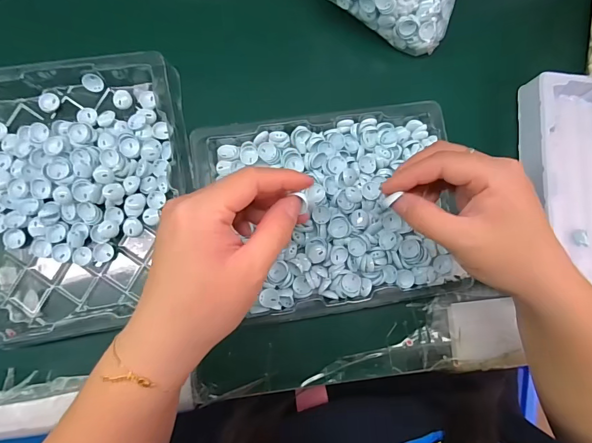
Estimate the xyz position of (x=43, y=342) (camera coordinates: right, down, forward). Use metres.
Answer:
(-0.206, 0.101, 0.341)

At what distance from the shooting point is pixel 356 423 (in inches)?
11.71

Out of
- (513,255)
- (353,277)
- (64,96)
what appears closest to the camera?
(513,255)

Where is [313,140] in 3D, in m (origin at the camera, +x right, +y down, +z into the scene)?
(0.016, -0.069, 0.320)

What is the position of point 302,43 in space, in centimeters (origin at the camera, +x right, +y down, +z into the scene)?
(1.0, -20.1, 43.1)

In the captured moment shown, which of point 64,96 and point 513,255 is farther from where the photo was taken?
point 64,96

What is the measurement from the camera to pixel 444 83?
16.35 inches

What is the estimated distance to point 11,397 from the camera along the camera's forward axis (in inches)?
13.00

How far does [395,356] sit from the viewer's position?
32.9 cm

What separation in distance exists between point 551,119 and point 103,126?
39.2 centimetres

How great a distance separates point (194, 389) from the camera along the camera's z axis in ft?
1.082

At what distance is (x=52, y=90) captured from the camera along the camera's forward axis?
0.355 meters

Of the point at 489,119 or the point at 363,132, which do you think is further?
the point at 489,119

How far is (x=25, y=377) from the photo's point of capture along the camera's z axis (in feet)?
1.110

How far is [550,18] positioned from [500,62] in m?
0.072

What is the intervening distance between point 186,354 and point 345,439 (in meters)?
0.150

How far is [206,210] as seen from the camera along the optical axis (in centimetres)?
20.2

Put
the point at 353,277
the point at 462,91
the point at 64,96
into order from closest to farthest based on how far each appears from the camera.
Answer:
the point at 353,277
the point at 64,96
the point at 462,91

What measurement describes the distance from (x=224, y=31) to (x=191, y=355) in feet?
1.139

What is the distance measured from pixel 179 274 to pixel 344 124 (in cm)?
20.3

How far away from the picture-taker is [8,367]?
1.102ft

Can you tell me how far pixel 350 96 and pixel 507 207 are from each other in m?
0.288
